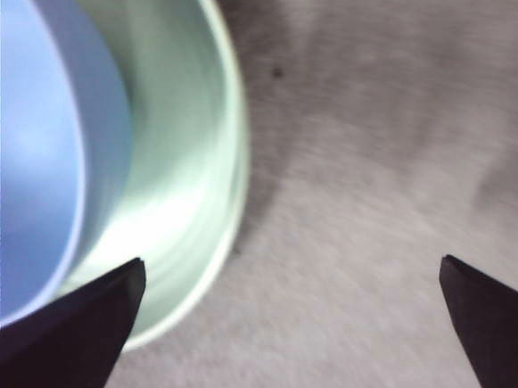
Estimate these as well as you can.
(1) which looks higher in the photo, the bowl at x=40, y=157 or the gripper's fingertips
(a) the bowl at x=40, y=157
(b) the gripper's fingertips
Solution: a
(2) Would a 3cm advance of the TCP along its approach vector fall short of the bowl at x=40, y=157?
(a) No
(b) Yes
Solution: b
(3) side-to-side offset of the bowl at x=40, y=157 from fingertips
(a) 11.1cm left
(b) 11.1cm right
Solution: a
